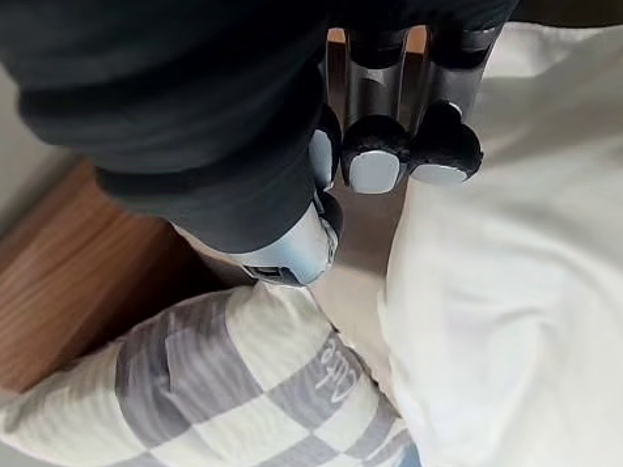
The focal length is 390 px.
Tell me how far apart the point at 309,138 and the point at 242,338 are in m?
0.372

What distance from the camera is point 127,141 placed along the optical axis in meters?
0.053

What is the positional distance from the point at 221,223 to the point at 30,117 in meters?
0.031

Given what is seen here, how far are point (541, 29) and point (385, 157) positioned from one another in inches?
4.03

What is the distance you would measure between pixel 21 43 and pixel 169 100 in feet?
0.052

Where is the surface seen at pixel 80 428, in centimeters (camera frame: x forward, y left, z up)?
(46.3, 26.6, -22.4)

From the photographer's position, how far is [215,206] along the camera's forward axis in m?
0.065

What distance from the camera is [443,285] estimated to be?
0.199 metres

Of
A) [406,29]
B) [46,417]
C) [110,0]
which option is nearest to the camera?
[110,0]

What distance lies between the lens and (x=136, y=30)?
0.137 feet

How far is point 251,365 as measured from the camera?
0.414 m

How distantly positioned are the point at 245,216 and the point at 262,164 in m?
0.012

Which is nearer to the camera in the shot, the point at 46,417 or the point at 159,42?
the point at 159,42

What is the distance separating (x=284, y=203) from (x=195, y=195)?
19 mm

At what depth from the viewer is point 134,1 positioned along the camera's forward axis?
40 millimetres

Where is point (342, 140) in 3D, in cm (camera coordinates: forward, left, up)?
(10.6, -0.8, 2.5)

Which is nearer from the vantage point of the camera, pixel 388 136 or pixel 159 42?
pixel 159 42

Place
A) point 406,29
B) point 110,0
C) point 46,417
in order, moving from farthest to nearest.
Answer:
point 46,417
point 406,29
point 110,0

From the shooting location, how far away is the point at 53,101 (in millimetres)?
50

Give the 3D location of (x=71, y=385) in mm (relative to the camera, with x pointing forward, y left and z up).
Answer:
(470, 282, -178)

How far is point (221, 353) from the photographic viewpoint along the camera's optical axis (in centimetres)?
42.0

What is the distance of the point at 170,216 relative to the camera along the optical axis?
0.220 ft
